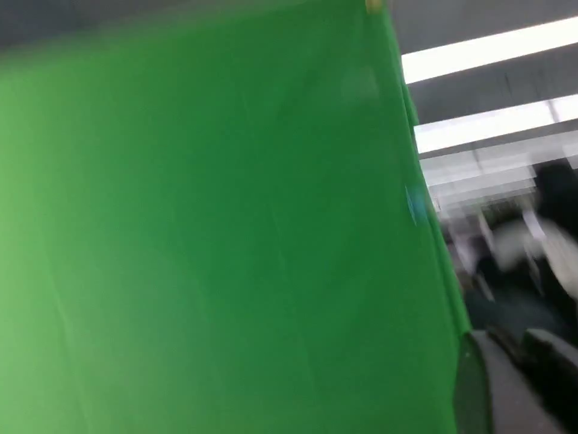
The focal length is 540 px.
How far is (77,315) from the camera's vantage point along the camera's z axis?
0.696 meters

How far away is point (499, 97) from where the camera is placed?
9.921 feet

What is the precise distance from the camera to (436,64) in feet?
8.917

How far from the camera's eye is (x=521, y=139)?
3103mm

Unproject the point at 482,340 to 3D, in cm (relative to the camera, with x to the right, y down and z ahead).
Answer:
(3.7, 2.3, 10.3)

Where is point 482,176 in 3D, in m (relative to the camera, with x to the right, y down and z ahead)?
(1.106, -0.229, 3.103)

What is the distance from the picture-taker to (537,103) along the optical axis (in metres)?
3.097

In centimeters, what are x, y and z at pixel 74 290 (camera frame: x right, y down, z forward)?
(-26.9, 9.3, 69.7)

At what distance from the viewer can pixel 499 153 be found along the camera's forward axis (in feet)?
10.180

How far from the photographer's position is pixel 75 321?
0.696m

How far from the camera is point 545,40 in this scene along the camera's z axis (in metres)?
2.666

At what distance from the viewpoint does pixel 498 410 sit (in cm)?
8.0
